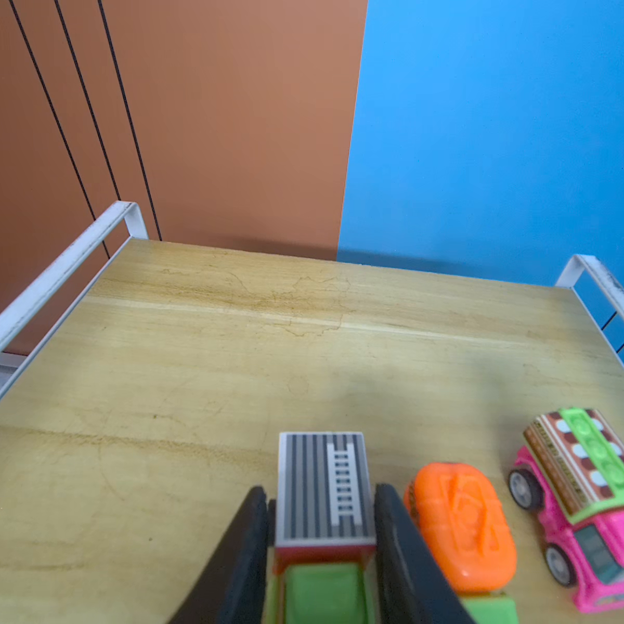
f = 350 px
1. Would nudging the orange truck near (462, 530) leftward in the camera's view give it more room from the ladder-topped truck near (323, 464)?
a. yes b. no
b. no
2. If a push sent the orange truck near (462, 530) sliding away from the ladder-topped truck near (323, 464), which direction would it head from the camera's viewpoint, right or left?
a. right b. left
a. right
